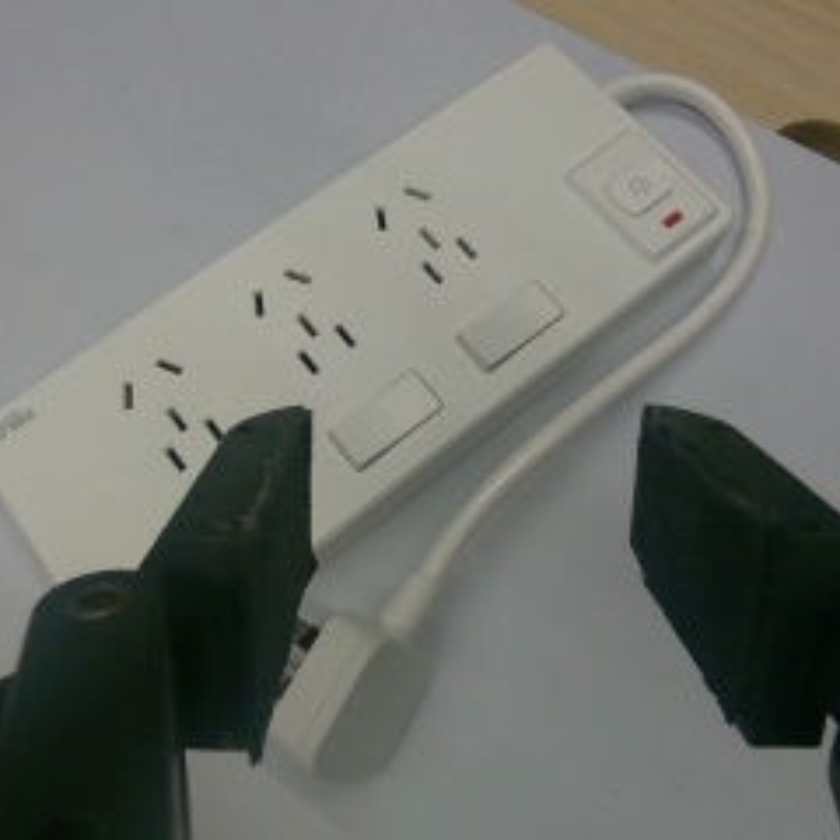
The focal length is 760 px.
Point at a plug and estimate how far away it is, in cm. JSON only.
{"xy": [355, 691], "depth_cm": 17.3}
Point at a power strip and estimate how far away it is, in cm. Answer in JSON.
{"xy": [390, 316], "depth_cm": 21.4}
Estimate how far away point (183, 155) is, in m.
0.262
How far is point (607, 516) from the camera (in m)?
0.219
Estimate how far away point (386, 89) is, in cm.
26.8
